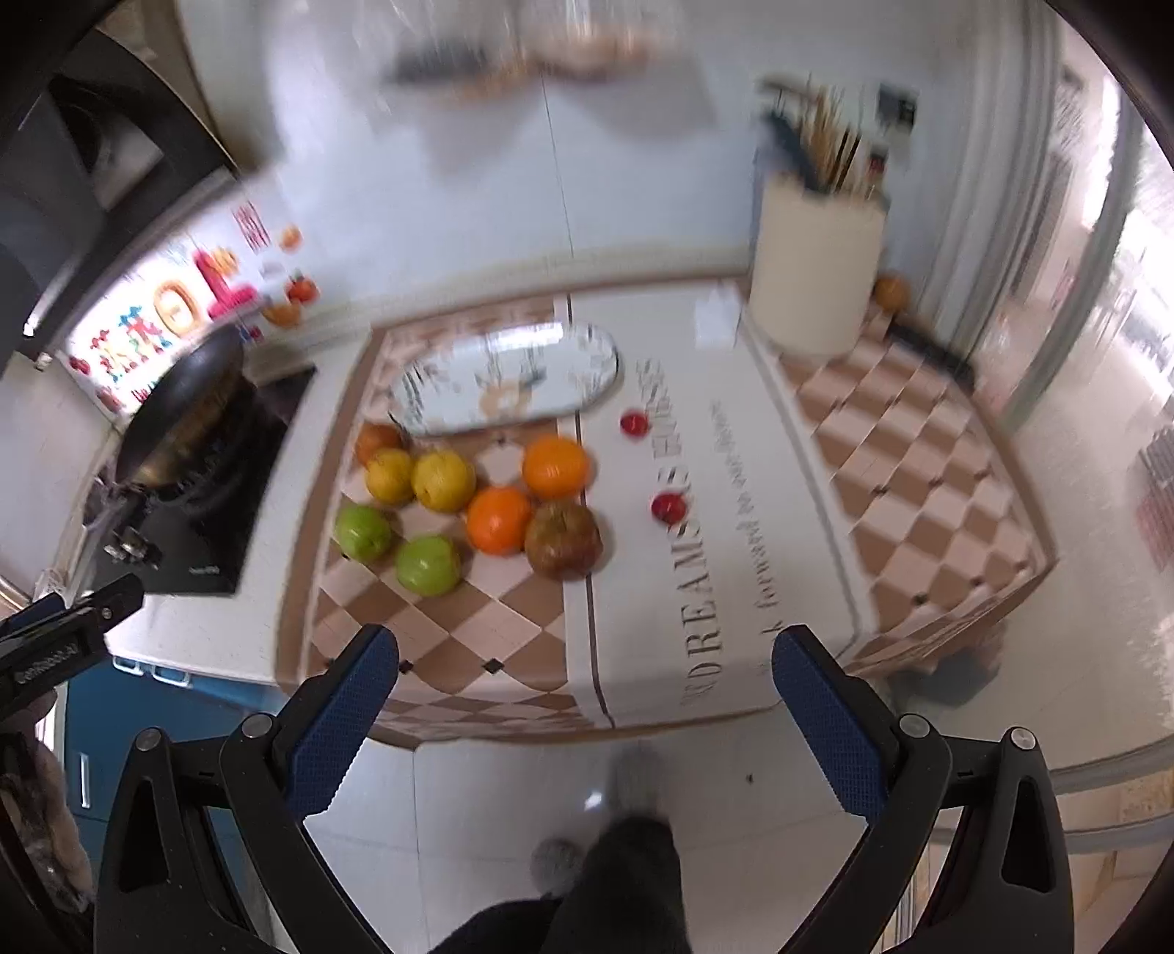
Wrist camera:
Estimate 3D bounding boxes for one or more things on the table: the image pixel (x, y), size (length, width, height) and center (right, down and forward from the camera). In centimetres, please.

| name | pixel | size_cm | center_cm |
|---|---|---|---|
| brown red apple | [563, 541] | [6.0, 5.2, 5.3] | [-1.8, 5.7, 37.1] |
| green apple | [430, 566] | [5.8, 4.4, 4.0] | [-13.7, 8.3, 37.8] |
| orange fruit | [498, 518] | [5.4, 5.1, 4.5] | [-7.3, 4.4, 39.3] |
| small red fruit | [671, 508] | [2.7, 2.5, 2.0] | [7.3, 3.0, 39.7] |
| green apple | [362, 533] | [5.4, 4.7, 4.5] | [-21.5, 5.8, 40.3] |
| yellow lemon | [443, 481] | [5.7, 4.7, 5.2] | [-13.2, 1.1, 42.1] |
| yellow lemon | [389, 472] | [4.5, 4.4, 5.2] | [-19.5, 0.4, 43.5] |

